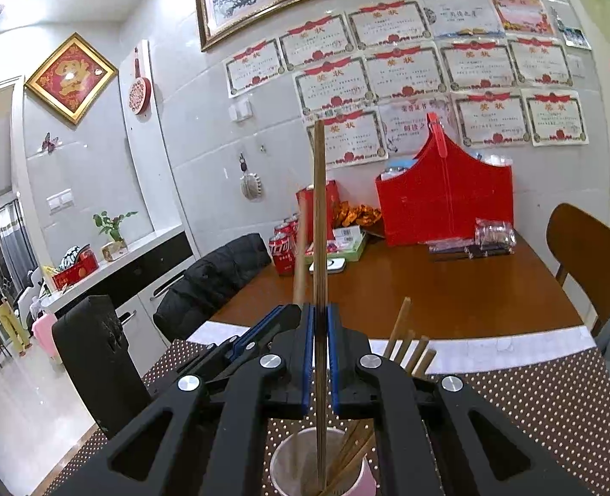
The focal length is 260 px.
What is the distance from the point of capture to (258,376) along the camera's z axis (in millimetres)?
72

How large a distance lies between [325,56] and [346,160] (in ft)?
1.359

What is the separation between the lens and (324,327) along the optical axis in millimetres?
116

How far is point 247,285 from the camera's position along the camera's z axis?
77.9cm

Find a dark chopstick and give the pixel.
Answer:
(319, 220)

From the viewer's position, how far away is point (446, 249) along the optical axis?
25.14 inches

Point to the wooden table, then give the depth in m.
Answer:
[447, 297], 0.469 m

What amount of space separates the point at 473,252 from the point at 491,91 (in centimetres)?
56.5

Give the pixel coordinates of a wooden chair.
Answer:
(592, 254)

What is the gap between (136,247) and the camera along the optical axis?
45.56 inches

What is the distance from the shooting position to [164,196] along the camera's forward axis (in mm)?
1360

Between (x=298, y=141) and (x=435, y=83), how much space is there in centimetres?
55.7

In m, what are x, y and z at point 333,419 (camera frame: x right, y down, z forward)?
(0.034, 0.226, 0.292)

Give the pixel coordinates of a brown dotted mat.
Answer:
(532,404)

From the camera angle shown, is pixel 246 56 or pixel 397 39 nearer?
pixel 397 39

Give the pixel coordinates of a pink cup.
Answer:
[323,480]

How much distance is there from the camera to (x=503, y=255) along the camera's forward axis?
526 millimetres

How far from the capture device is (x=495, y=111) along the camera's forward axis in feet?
2.027

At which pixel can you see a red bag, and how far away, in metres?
(447,199), 0.641 metres

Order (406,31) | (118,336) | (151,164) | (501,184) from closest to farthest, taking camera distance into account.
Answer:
(118,336), (501,184), (406,31), (151,164)

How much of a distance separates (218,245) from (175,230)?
0.263 meters

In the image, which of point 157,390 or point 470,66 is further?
point 470,66

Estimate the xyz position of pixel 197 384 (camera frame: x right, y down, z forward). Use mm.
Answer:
(-33, 42, 68)
